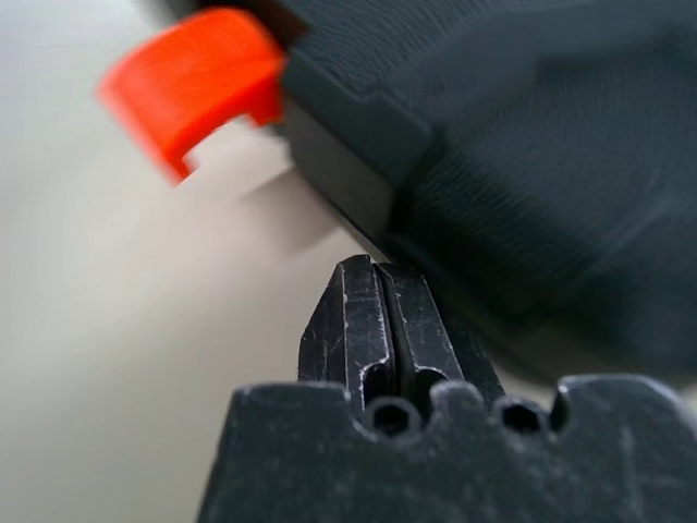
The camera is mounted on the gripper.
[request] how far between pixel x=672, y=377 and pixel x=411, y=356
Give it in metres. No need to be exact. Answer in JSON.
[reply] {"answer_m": 0.04}
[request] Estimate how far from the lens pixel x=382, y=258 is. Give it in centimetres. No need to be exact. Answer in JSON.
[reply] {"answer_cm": 11}
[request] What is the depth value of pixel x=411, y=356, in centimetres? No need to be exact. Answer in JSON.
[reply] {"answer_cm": 6}
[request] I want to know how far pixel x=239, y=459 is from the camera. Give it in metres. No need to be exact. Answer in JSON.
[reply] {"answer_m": 0.05}
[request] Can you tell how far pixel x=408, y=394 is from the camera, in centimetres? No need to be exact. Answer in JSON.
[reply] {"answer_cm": 6}
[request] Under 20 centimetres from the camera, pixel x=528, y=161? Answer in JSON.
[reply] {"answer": true}
